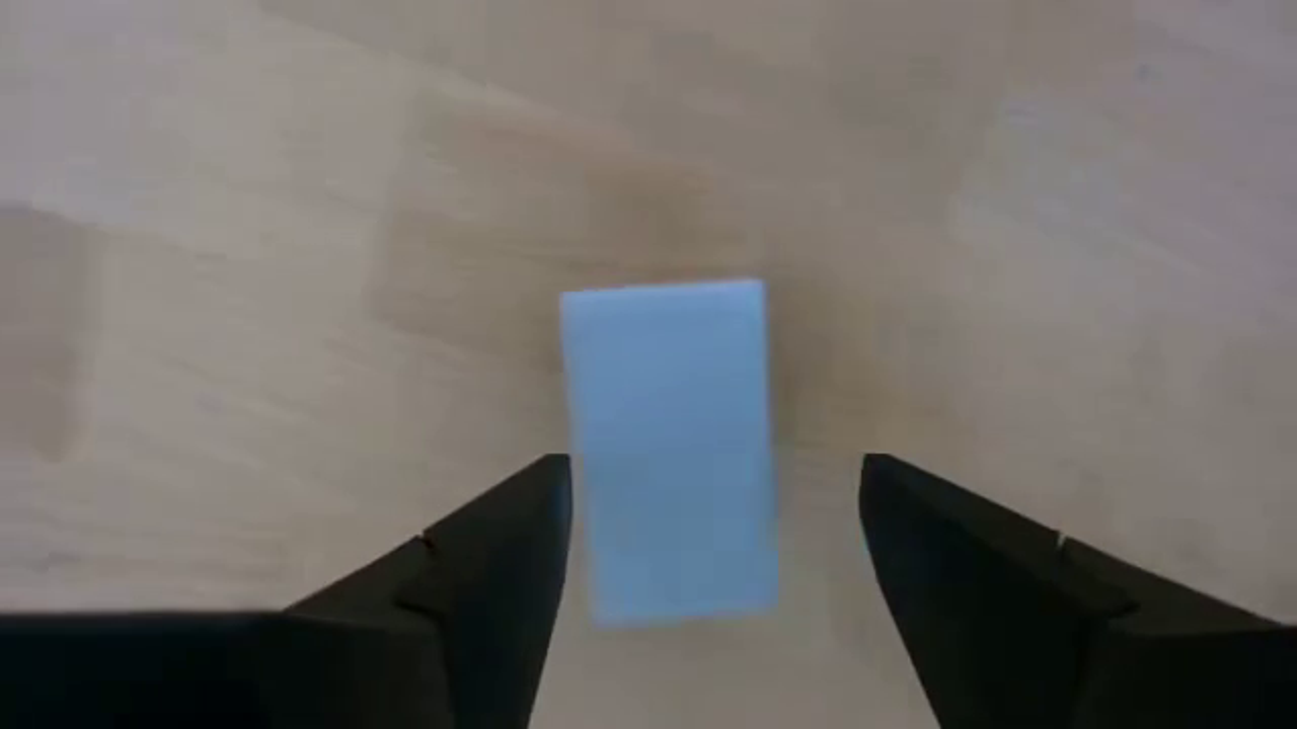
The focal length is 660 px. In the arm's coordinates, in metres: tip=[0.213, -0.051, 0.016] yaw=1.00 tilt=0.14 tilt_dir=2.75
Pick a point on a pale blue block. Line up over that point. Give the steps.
Pale blue block: pixel (663, 343)
Going straight down, the gripper lands at: (712, 463)
Gap right in the image ≈ -0.009 m
Gap up in the image ≈ 0.021 m
Image right, in the arm's axes = (cos(yaw), sin(yaw)) = (cos(1.00), sin(1.00)) = (0.540, 0.841)
Image up, in the arm's axes = (-sin(yaw), cos(yaw)) = (-0.841, 0.540)
Move = gap right × image right + gap up × image up = -0.009 × (0.540, 0.841) + 0.021 × (-0.841, 0.540) = (-0.023, 0.004) m
Goal = tip + move = (0.213, -0.051) + (-0.023, 0.004) = (0.190, -0.047) m
Distance to move = √((-0.023)² + 0.004²) = 0.023 m
Lined up before the move (within 0.02 m)? 0.023 ≥ 0.02, so no
